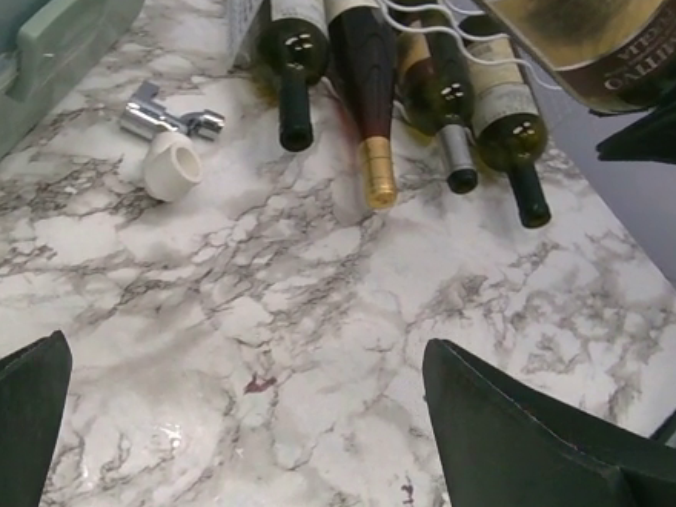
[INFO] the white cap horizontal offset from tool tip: Left 6 cm
